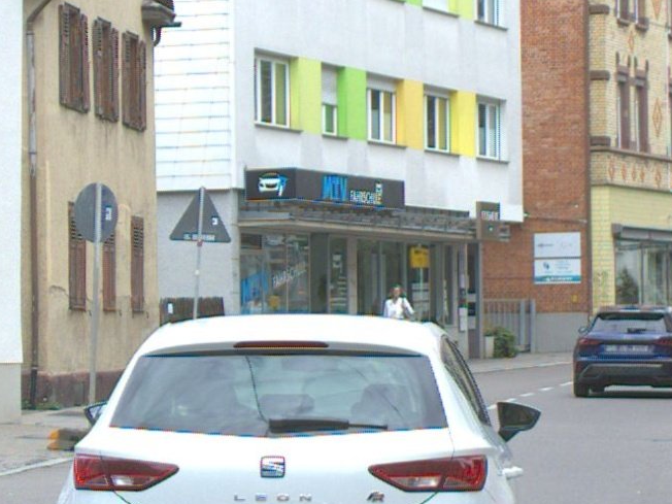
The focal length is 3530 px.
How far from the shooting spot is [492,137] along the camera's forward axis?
254 feet

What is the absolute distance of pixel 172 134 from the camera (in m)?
53.4

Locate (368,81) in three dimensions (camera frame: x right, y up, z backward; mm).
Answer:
(636, 3349, -70176)

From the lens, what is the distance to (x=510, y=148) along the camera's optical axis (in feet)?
261

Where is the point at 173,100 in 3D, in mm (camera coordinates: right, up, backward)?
(-2454, 2281, -53408)

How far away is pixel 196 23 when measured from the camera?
54527mm

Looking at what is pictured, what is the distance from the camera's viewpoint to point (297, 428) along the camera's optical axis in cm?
1254

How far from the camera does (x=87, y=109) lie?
4720 centimetres

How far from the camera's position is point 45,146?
4106 cm

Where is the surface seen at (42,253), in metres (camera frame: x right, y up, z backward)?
(-3.41, -0.01, -40.96)

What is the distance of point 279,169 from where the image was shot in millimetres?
64648

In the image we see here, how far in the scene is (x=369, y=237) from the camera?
70.8 meters
